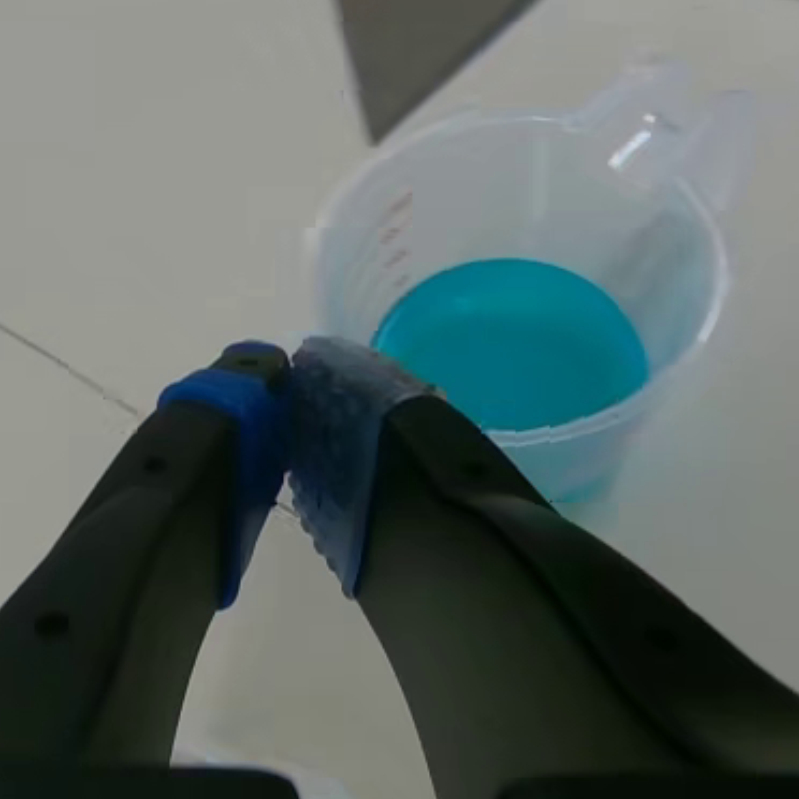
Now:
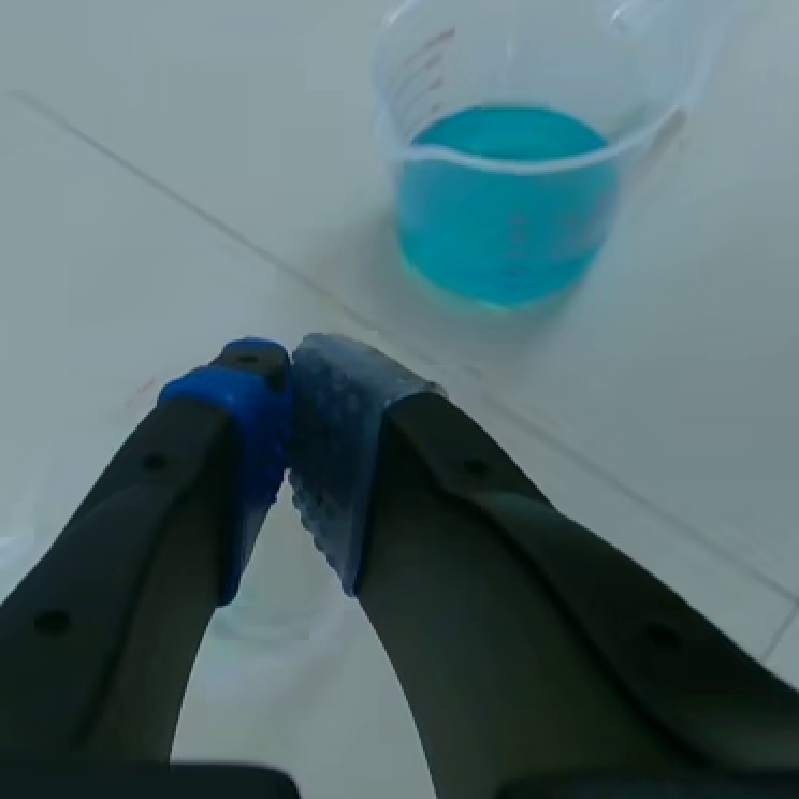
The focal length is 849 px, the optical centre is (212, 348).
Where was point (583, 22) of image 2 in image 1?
[568, 174]
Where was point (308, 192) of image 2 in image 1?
hidden
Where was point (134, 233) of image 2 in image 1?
[71, 447]
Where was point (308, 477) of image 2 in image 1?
on the gripper
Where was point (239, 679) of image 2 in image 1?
out of view
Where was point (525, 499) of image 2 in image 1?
on the gripper
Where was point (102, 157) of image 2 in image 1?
[26, 350]
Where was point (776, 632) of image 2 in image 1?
out of view
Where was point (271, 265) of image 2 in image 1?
hidden
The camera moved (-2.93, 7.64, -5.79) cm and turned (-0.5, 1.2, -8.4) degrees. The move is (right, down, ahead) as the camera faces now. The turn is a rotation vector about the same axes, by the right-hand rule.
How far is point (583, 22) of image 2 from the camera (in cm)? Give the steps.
Same point in image 1: (568, 174)
Lens distortion: small
Without the rotation = (568, 174) rotated by (0.5, -1.2, 8.4) degrees = (570, 220)
Parallax in y = 220 - 22 = 198 px
Pixels from centre = 220 - 348 = -128 px
Depth = (focal length · move down - pixels from centre · move ahead) / parallax = (849 · 7.64 - (-128) · (-5.79)) / 198 = (6486.36 - 741.12) / 198 = 5745.24 / 198 = 29.0 cm
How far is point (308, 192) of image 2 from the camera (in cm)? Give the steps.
Same point in image 1: hidden, so can't triangulate
Estimated depth ≈ 36.0 cm
